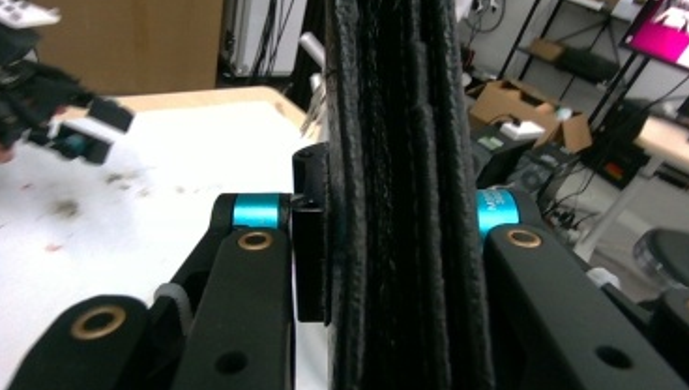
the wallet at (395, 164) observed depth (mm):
69
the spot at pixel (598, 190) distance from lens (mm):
2324
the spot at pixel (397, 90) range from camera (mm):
69
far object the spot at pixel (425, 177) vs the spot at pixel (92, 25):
spot at pixel (92, 25)
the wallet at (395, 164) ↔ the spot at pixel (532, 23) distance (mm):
3616
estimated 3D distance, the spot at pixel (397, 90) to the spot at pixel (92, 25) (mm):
1932
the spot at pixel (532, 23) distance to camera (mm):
3132
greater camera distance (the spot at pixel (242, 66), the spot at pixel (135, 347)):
spot at pixel (242, 66)
